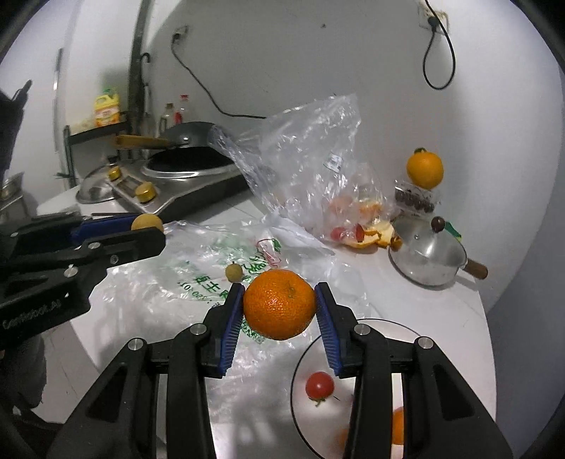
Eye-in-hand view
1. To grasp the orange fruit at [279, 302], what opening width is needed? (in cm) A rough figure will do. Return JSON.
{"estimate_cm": 4}
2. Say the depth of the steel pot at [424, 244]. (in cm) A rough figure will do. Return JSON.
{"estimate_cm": 32}
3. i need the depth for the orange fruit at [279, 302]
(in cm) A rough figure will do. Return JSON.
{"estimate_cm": 10}
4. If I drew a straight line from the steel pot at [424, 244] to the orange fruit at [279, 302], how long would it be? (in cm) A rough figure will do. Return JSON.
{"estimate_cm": 34}
